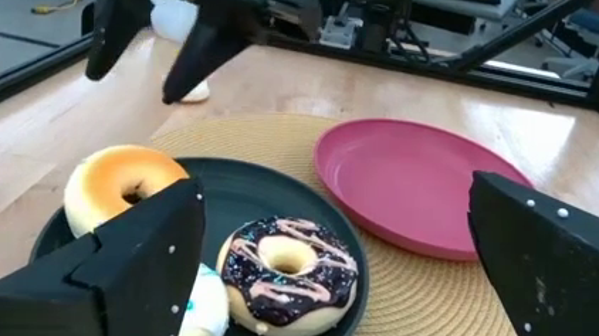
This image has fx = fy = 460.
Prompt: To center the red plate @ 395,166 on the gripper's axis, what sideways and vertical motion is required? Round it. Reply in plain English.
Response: In the gripper frame, pointing the fingers straight at the red plate @ 395,166 calls for a shift of 9 centimetres to the right and 15 centimetres down.

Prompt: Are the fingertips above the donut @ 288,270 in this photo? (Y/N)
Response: Y.

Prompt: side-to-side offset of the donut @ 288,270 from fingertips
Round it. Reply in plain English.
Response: Around 1 centimetre to the left.

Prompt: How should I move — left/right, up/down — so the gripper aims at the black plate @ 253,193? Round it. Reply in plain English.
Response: Adjust 4 centimetres to the left and 13 centimetres down.

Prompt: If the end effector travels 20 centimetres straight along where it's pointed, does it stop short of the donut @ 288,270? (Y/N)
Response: N

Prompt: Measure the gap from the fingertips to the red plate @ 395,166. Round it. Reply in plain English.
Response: Distance is 35 centimetres.

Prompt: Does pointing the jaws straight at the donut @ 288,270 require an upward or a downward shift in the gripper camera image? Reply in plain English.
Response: Down, in the image.

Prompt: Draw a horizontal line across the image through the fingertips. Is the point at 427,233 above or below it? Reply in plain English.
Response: The point at 427,233 appears below the fingertips in the image.

